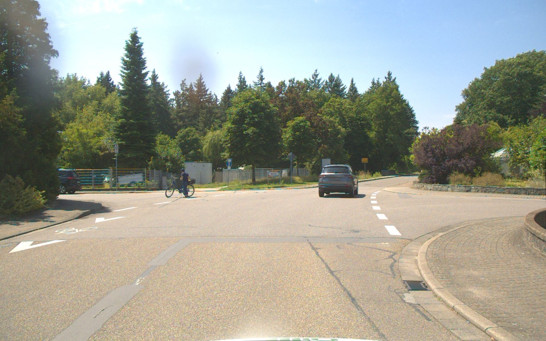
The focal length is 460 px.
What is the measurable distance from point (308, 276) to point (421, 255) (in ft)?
8.64

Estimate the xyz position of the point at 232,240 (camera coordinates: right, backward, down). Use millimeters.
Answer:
(-956, -9683, 1470)

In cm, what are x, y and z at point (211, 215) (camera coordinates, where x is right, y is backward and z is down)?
(-209, -1460, 144)

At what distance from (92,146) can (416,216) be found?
3240 centimetres

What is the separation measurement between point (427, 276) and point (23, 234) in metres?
9.83

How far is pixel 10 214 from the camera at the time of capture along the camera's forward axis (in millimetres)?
14336

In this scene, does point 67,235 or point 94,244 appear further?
point 67,235

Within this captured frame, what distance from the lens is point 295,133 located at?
5018cm

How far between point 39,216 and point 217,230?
758cm

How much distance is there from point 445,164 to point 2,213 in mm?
26920

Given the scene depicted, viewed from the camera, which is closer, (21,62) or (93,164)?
(21,62)

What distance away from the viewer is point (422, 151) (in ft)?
111

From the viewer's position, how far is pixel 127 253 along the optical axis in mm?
8406

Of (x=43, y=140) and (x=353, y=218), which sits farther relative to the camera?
(x=43, y=140)

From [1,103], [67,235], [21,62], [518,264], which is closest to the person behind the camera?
[518,264]

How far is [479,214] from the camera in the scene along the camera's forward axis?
46.7 ft

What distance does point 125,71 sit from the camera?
42090 mm

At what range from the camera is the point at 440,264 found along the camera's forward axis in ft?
23.9

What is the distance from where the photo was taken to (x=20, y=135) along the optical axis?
17186mm

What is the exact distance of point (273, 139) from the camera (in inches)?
1859

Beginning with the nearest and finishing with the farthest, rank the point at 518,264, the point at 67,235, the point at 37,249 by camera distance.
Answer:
the point at 518,264, the point at 37,249, the point at 67,235

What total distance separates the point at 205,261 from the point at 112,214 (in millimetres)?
9688

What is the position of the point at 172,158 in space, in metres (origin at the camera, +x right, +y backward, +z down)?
(-10.84, -47.42, -0.90)
